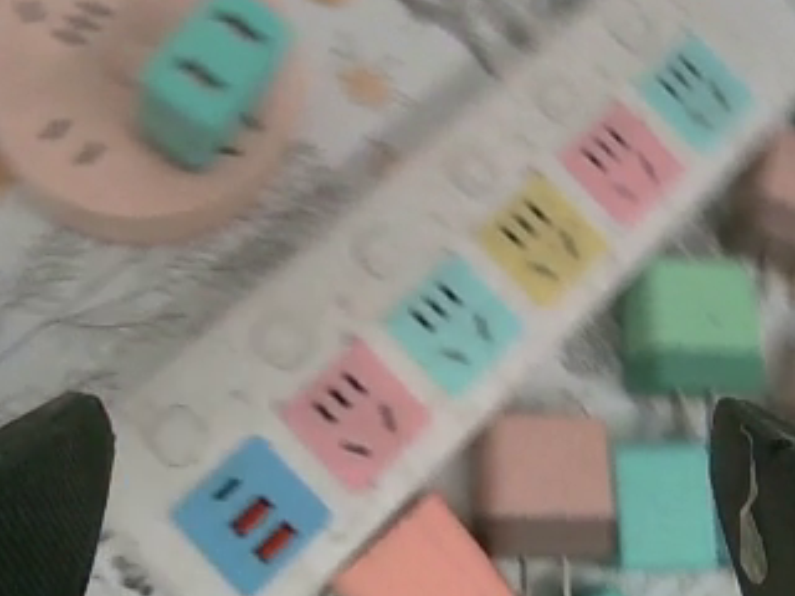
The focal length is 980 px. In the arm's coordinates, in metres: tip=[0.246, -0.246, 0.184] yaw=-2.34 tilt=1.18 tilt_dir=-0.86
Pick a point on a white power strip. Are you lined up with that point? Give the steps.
White power strip: pixel (316, 408)
Going straight down, the gripper lands at: (303, 496)
Offset right in the image: about 0.003 m
Offset up in the image: about 0.025 m
Image right, in the arm's axes = (cos(yaw), sin(yaw)) = (cos(-2.34), sin(-2.34)) = (-0.696, -0.718)
Image up, in the arm's axes = (-sin(yaw), cos(yaw)) = (0.718, -0.696)
Move = offset right * image right + offset up * image up = 0.003 * (-0.696, -0.718) + 0.025 * (0.718, -0.696) = (0.016, -0.020) m
Goal = tip + move = (0.246, -0.246) + (0.016, -0.020) = (0.262, -0.266) m
Length of the move = sqrt(0.016^2 + (-0.020)^2) = 0.026 m
Lined up (within 0.02 m)? 0.026 >= 0.02, so no
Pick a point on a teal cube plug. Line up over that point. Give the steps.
Teal cube plug: pixel (204, 80)
Going straight down, the gripper lands at: (303, 496)
Offset right in the image: about -0.035 m
Offset up in the image: about 0.102 m
Image right, in the arm's axes = (cos(yaw), sin(yaw)) = (cos(-2.34), sin(-2.34)) = (-0.696, -0.718)
Image up, in the arm's axes = (-sin(yaw), cos(yaw)) = (0.718, -0.696)
Move = offset right * image right + offset up * image up = -0.035 * (-0.696, -0.718) + 0.102 * (0.718, -0.696) = (0.098, -0.046) m
Goal = tip + move = (0.246, -0.246) + (0.098, -0.046) = (0.344, -0.292) m
Length of the move = sqrt(0.098^2 + (-0.046)^2) = 0.108 m
Lined up before moving (within 0.02 m)? 0.108 >= 0.02, so no
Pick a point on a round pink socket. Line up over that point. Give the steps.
Round pink socket: pixel (68, 31)
Going straight down, the gripper lands at: (303, 496)
Offset right in the image: about -0.079 m
Offset up in the image: about 0.139 m
Image right, in the arm's axes = (cos(yaw), sin(yaw)) = (cos(-2.34), sin(-2.34)) = (-0.696, -0.718)
Image up, in the arm's axes = (-sin(yaw), cos(yaw)) = (0.718, -0.696)
Move = offset right * image right + offset up * image up = -0.079 * (-0.696, -0.718) + 0.139 * (0.718, -0.696) = (0.155, -0.040) m
Goal = tip + move = (0.246, -0.246) + (0.155, -0.040) = (0.401, -0.286) m
Length of the move = sqrt(0.155^2 + (-0.040)^2) = 0.160 m
Lined up before moving (within 0.02 m)? 0.160 >= 0.02, so no
